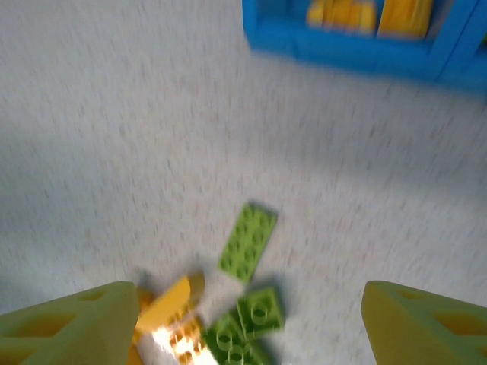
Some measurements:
In standard image coordinates, where y grows downward, which of the orange lego located at column 405, row 18 or the green brick located at column 261, row 315 has the smaller y value?
A: the orange lego
B: the green brick
Answer:
A
If I put my fingers on the left side of the orange lego located at column 405, row 18, from the camera's view, are they between the orange lego located at column 405, row 18 and the green brick located at column 261, row 315?
A: no
B: yes
Answer:
B
Does nudging the green brick located at column 261, row 315 on its left side, as the camera sees it, move it farther or closer, relative to the orange lego located at column 405, row 18?
A: closer
B: farther
Answer:
A
